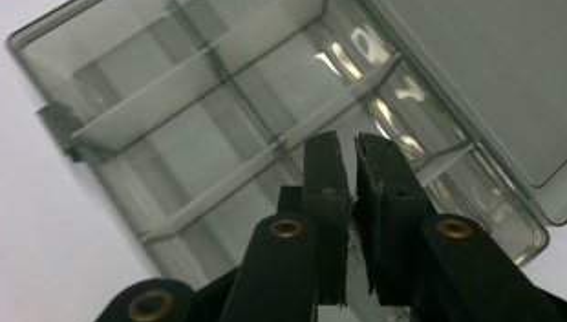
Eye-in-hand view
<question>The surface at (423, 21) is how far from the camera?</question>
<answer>around 0.198 m</answer>
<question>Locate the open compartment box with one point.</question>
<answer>(229, 107)</answer>
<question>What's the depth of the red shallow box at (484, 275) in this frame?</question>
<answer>I can't find the red shallow box in this picture.</answer>
